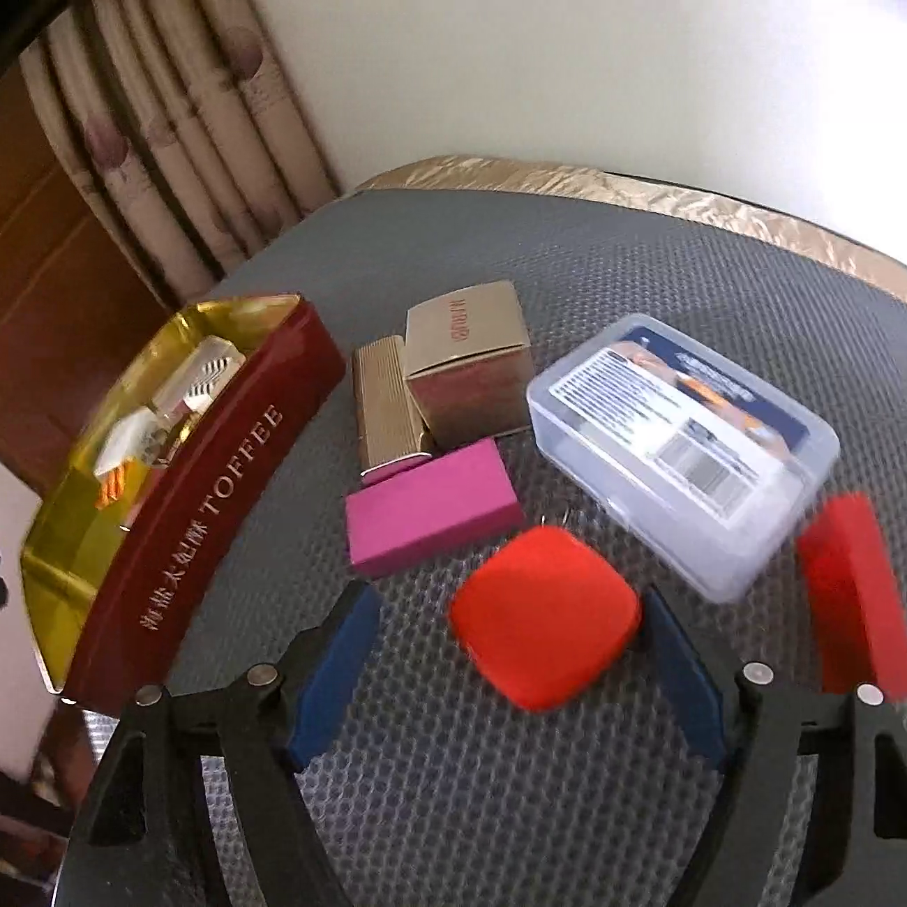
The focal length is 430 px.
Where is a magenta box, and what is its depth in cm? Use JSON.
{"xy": [458, 499], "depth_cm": 14.7}
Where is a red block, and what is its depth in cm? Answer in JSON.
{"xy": [547, 612], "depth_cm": 11.3}
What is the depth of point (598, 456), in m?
0.128
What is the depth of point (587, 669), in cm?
10.3
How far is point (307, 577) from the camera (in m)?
0.160
